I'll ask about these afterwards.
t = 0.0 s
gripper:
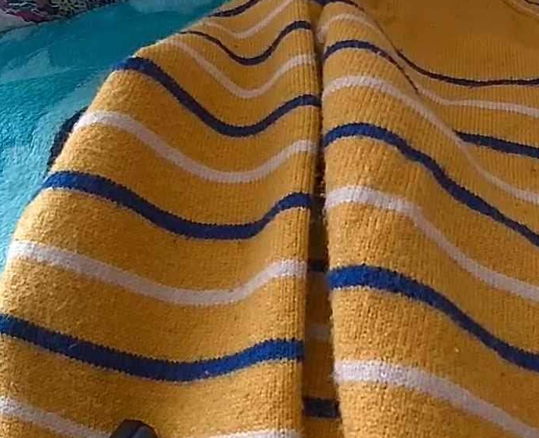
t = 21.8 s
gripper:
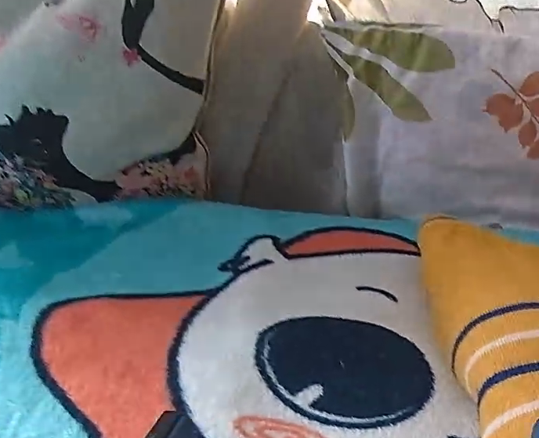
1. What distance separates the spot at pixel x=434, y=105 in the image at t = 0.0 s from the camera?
Seen from the camera, the spot at pixel x=434, y=105 in the image at t = 0.0 s lies at a depth of 16 centimetres.
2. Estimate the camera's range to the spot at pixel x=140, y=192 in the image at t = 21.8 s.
The z-distance from the camera to the spot at pixel x=140, y=192 in the image at t = 21.8 s is 44 centimetres.
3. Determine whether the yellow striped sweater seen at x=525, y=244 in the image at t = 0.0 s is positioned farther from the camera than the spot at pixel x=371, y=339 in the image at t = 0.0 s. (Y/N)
Y
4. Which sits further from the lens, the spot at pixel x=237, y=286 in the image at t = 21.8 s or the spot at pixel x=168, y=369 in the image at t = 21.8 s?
Between the spot at pixel x=168, y=369 in the image at t = 21.8 s and the spot at pixel x=237, y=286 in the image at t = 21.8 s, the more distant from the lens is the spot at pixel x=237, y=286 in the image at t = 21.8 s.
